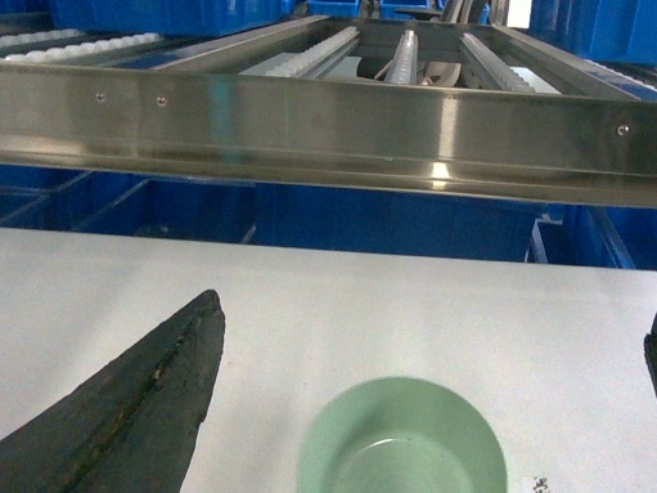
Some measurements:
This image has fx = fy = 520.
forward TCP travel left to the pale green bowl ... 14.1 cm
jaw alignment to the pale green bowl ... 0.2 cm to the left, 24.6 cm down
